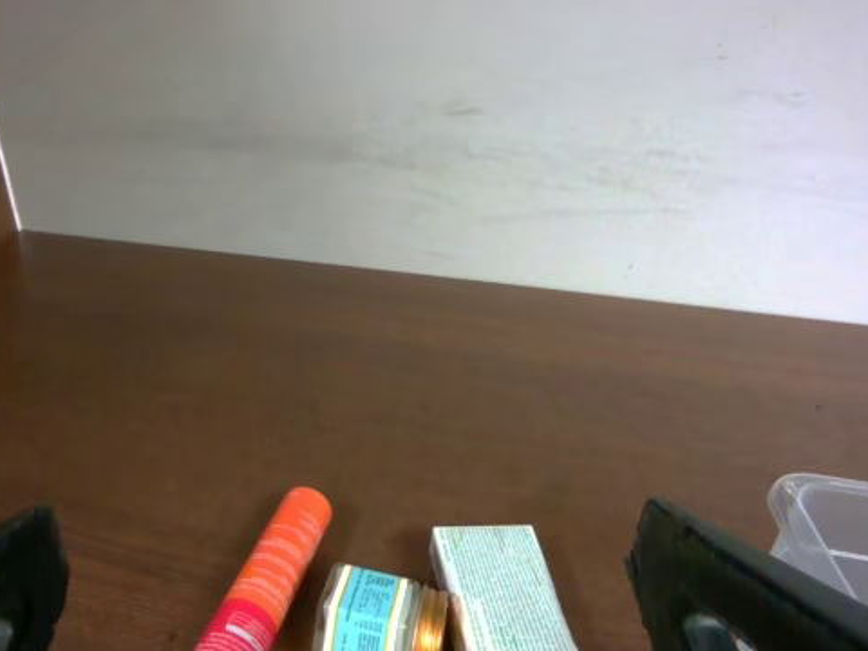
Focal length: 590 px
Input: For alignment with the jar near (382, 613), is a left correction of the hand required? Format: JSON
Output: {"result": false}
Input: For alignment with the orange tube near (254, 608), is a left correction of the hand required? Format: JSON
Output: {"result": true}
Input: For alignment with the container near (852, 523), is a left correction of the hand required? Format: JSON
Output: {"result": false}
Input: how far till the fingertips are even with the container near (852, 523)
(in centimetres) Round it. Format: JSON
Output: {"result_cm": 14}
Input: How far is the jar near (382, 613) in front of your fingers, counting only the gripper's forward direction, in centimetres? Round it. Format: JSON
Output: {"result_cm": 9}
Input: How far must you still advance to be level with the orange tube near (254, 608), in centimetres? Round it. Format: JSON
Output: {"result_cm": 10}
